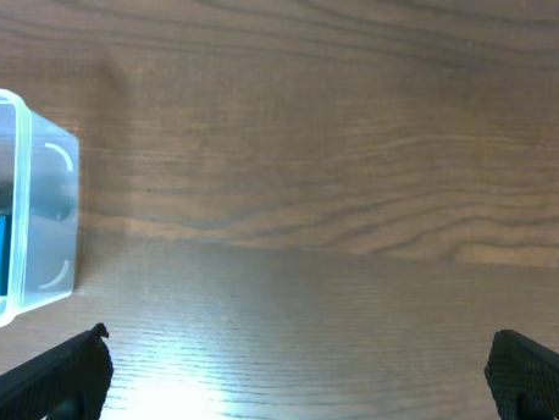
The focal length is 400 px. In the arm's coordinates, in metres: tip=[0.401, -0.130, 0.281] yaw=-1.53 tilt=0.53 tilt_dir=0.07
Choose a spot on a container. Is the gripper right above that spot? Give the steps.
Container: pixel (1, 144)
Where the gripper would land: (303, 283)
Offset right in the image: about -0.308 m
Offset up in the image: about 0.138 m
Image right, in the arm's axes = (cos(yaw), sin(yaw)) = (cos(-1.53), sin(-1.53)) = (0.041, -0.999)
Image up, in the arm's axes = (-sin(yaw), cos(yaw)) = (0.999, 0.041)
Move = offset right * image right + offset up * image up = -0.308 * (0.041, -0.999) + 0.138 * (0.999, 0.041) = (0.125, 0.313) m
Target = tip + move = (0.401, -0.130) + (0.125, 0.313) = (0.526, 0.183) m
Length of the move = sqrt(0.125^2 + 0.313^2) = 0.337 m
Lined up (within 0.02 m)? 0.337 >= 0.02, so no
